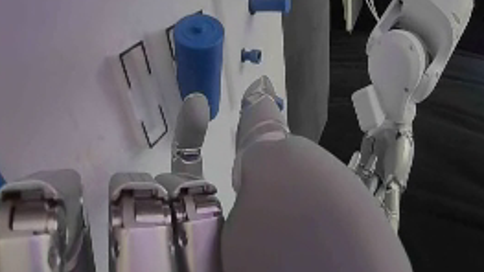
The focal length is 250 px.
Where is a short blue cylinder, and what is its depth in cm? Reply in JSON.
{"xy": [195, 39], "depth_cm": 15.3}
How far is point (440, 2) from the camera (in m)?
0.237
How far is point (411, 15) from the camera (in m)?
0.276
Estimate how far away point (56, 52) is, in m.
0.107
